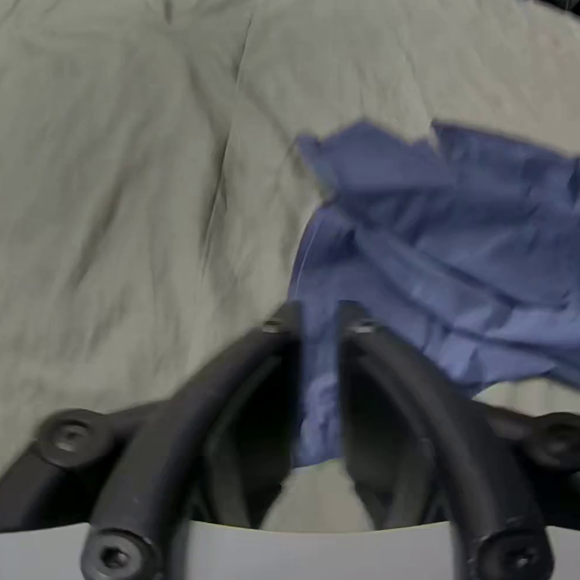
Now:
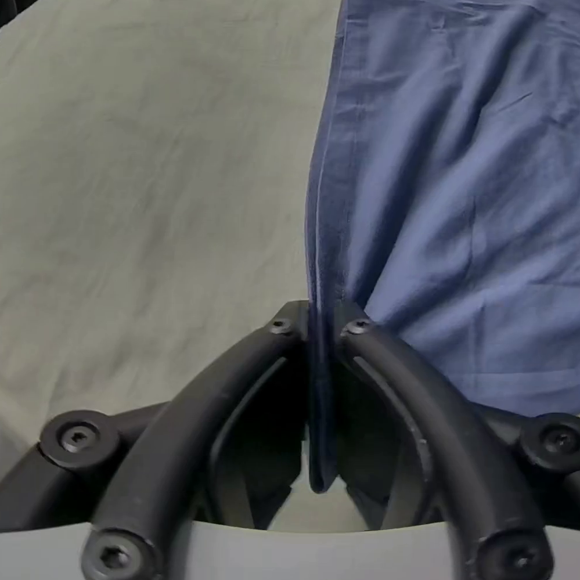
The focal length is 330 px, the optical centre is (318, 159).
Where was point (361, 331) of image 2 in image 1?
on the gripper
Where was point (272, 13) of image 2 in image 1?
[59, 127]
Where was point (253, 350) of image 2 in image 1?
on the gripper
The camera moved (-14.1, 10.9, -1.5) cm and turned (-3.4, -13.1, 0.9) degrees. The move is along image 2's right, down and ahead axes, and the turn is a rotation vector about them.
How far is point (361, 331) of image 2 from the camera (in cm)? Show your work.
Match in image 1: it moves with the camera, so can't triangulate
Estimated depth ≈ 8.4 cm
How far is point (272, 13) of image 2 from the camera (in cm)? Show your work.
Match in image 1: (59, 127)
Lens distortion: too large to triangulate
Estimated depth ≈ 32.5 cm
